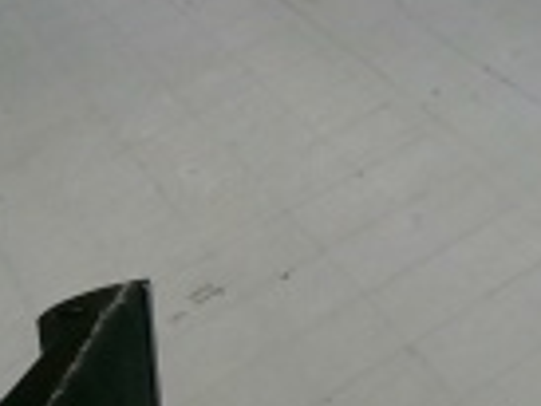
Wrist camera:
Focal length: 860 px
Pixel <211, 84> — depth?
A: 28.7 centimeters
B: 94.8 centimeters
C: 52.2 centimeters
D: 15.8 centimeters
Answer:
A
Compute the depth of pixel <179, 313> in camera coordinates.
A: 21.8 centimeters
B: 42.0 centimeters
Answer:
A
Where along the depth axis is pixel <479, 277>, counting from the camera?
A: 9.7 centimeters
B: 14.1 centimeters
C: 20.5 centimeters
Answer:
C
